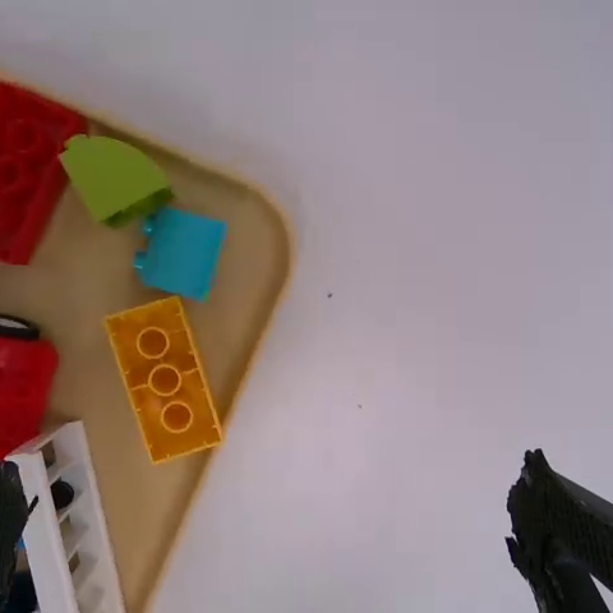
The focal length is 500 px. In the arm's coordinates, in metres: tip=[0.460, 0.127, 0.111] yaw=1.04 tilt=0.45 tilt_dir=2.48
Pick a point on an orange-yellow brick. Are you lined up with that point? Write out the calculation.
Orange-yellow brick: pixel (185, 381)
Spot straight below the gripper: (248, 386)
Error right in the picture ~ -0.027 m
Error up in the picture ~ 0.005 m
Picture right, in the arm's axes = (cos(yaw), sin(yaw)) = (cos(1.04), sin(1.04)) = (0.506, 0.862)
Picture up, in the arm's axes = (-sin(yaw), cos(yaw)) = (-0.862, 0.506)
Move = error right * picture right + error up * picture up = -0.027 * (0.506, 0.862) + 0.005 * (-0.862, 0.506) = (-0.018, -0.021) m
New position = tip + move = (0.460, 0.127) + (-0.018, -0.021) = (0.442, 0.106) m
Length of the move = sqrt((-0.018)**2 + (-0.021)**2) = 0.028 m
Lined up (within 0.02 m)? 0.028 >= 0.02, so no
